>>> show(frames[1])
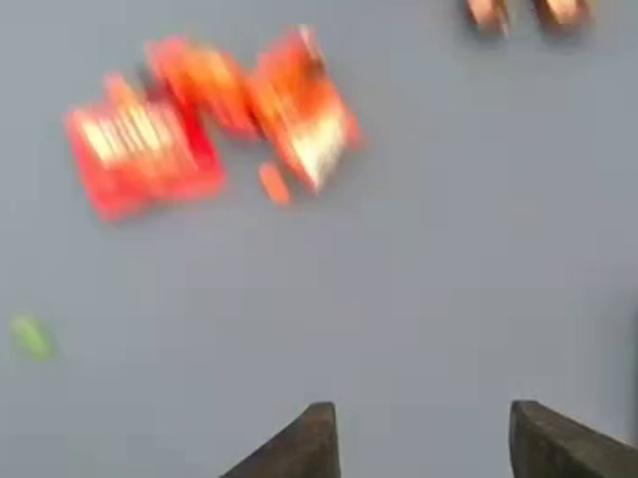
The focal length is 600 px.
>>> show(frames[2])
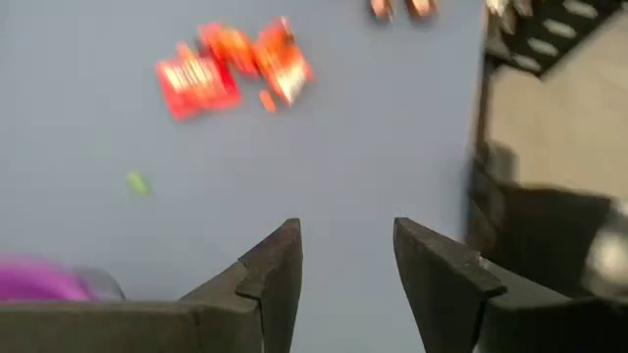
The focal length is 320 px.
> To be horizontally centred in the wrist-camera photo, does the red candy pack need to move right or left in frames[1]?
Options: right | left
right
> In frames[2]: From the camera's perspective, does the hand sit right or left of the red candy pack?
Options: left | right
right
